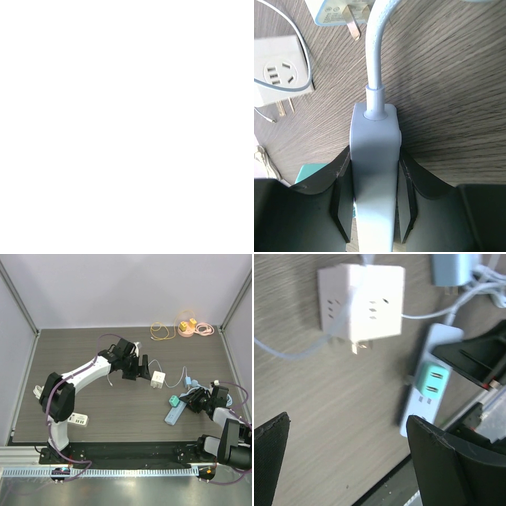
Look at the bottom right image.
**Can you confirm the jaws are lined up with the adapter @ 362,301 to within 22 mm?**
no

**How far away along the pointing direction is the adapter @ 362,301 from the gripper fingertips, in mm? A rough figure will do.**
90 mm

